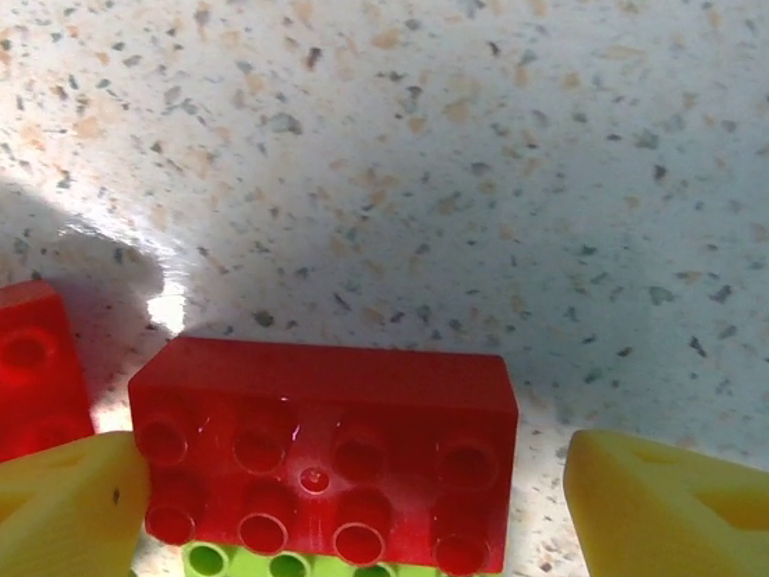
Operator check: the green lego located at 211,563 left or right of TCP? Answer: Left
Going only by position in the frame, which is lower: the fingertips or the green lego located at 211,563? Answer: The green lego located at 211,563
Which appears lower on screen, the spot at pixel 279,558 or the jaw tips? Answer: The spot at pixel 279,558
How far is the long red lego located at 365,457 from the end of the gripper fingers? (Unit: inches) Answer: 0.3 in
